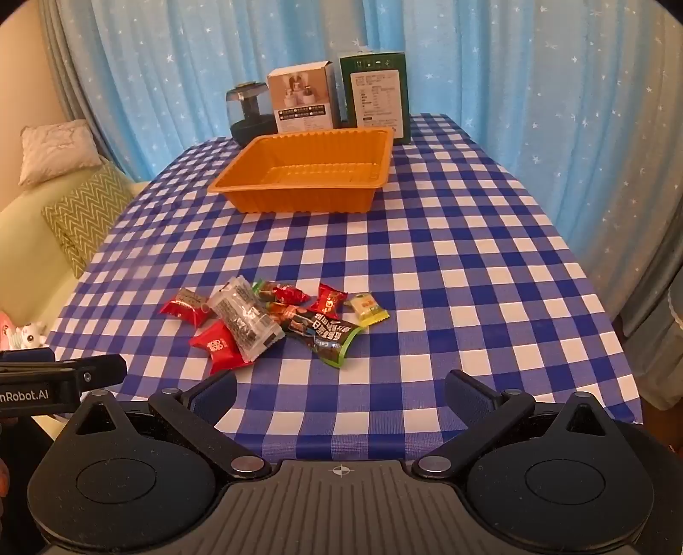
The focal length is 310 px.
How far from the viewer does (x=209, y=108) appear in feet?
3.215

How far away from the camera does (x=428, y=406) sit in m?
0.249

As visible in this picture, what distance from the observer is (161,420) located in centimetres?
7.1

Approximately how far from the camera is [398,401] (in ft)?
0.842

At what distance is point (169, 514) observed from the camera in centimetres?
3.8

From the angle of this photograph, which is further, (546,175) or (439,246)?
(546,175)

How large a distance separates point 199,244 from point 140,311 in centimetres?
14.2

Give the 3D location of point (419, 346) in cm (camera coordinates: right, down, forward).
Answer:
(7.3, 4.8, 29.2)

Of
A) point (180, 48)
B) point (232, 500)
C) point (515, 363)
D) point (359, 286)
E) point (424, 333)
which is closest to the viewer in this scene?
point (232, 500)

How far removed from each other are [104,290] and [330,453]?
1.455 ft

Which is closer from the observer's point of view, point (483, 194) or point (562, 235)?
point (483, 194)

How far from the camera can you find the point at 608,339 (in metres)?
0.250

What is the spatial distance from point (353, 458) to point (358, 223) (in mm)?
312

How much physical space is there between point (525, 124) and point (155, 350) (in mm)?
1032

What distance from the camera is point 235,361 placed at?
0.286 meters

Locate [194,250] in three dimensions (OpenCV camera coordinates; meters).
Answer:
(-0.225, -0.068, 0.450)

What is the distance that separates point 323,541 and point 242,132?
83.3 centimetres

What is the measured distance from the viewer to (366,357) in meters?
0.292

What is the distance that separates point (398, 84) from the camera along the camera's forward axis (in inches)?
20.34

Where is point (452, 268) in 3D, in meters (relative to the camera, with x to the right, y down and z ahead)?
(0.129, -0.031, 0.355)

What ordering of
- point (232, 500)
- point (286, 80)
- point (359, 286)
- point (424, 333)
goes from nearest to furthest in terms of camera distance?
1. point (232, 500)
2. point (424, 333)
3. point (359, 286)
4. point (286, 80)

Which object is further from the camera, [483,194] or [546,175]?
[546,175]

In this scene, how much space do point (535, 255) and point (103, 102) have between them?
1738 millimetres
